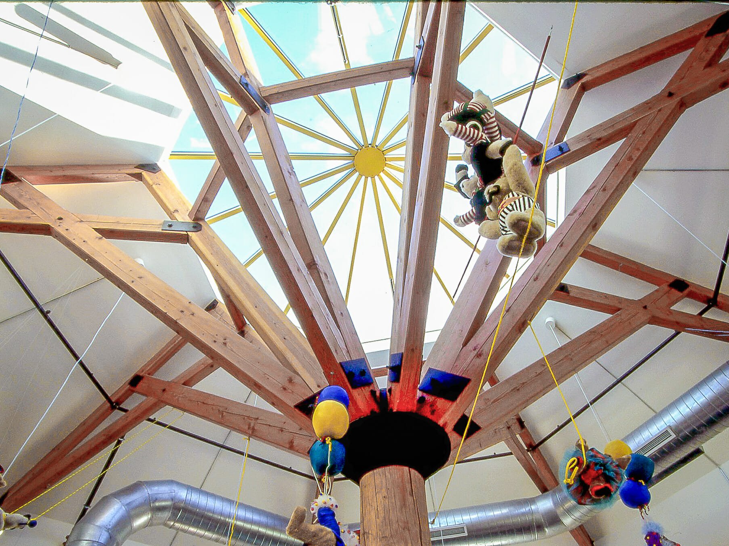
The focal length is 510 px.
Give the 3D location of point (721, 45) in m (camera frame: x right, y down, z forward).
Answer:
(3.44, -2.20, 4.83)

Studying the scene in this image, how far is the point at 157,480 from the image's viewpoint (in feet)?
23.4

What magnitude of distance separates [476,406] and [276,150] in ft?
10.1

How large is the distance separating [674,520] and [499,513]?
95.3 inches

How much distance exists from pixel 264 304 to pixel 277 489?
5063mm

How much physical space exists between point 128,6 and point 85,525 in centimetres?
558

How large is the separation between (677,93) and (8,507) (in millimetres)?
8803

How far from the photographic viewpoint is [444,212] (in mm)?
8801

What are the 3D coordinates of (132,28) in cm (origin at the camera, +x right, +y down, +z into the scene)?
(-240, -253, 528)

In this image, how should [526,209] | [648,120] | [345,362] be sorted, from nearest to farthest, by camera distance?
[526,209] → [345,362] → [648,120]

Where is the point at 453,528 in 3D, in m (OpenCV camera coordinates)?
(1.26, 3.64, 7.19)

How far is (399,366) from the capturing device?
3.94 meters

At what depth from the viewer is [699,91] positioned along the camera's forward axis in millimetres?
4714

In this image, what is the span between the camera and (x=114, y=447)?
282 inches

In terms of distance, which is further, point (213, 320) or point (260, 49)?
point (260, 49)

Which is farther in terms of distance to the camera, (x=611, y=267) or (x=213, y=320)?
(x=611, y=267)

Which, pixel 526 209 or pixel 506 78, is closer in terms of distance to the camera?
pixel 526 209

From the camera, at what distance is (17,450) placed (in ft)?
21.6

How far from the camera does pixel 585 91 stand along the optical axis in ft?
18.6

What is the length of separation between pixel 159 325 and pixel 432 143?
5.71 metres

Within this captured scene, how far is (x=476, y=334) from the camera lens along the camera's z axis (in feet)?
13.4

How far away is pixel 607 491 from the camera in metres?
3.97

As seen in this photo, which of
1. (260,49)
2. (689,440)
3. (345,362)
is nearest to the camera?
(345,362)
